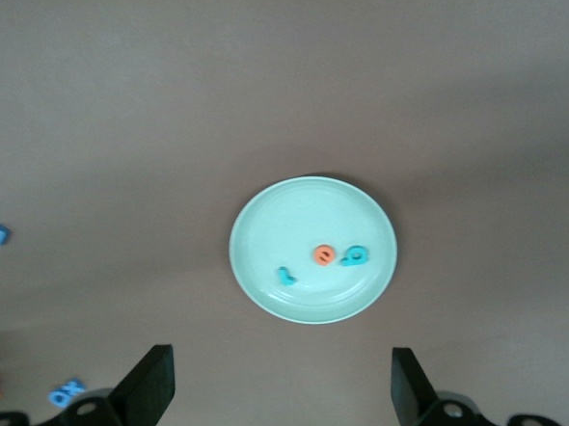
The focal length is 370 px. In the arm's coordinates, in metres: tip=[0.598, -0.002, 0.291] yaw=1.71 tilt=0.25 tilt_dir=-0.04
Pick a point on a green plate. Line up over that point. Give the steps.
Green plate: at (289, 214)
Going straight down, the gripper lands at: (309, 184)
Offset right in the picture ≈ -0.025 m
Offset up in the picture ≈ -0.039 m
Picture right, in the arm's axes = (cos(yaw), sin(yaw)) = (cos(1.71), sin(1.71)) = (-0.139, 0.990)
Picture up, in the arm's axes = (-sin(yaw), cos(yaw)) = (-0.990, -0.139)
Move = offset right · picture right + offset up · picture up = -0.025 · (-0.139, 0.990) + (-0.039) · (-0.990, -0.139) = (0.042, -0.019) m
New position = tip + move = (0.598, -0.002) + (0.042, -0.019) = (0.640, -0.021) m
Distance to move = √(0.042² + (-0.019)²) = 0.046 m
Lined up to begin with (within 0.02 m)? 0.046 ≥ 0.02, so no
